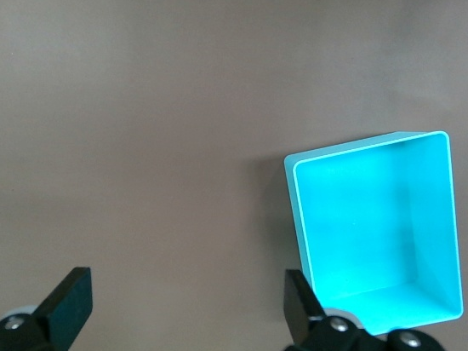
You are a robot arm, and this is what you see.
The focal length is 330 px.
The blue box at 373,145: nearer than 1000 mm to the end effector's fingertips? (yes/no)
Yes
